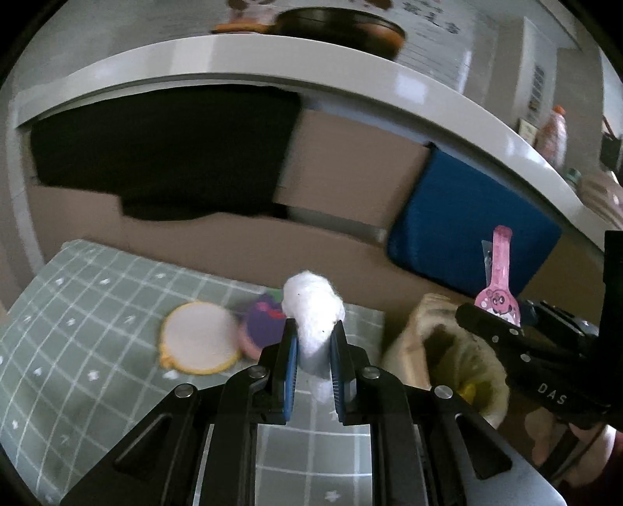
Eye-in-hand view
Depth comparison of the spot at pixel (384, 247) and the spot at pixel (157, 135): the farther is the spot at pixel (384, 247).
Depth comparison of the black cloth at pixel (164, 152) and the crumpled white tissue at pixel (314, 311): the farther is the black cloth.
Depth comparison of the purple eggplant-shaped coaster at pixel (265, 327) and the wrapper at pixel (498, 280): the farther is the purple eggplant-shaped coaster.
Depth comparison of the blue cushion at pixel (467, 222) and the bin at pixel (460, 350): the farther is the bin.
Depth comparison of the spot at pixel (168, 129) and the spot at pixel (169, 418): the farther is the spot at pixel (168, 129).
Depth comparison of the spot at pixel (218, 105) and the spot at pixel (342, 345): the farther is the spot at pixel (218, 105).
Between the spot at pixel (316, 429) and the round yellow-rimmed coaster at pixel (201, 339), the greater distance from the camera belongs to the round yellow-rimmed coaster at pixel (201, 339).
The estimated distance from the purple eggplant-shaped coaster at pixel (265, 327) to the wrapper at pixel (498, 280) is 24 cm.
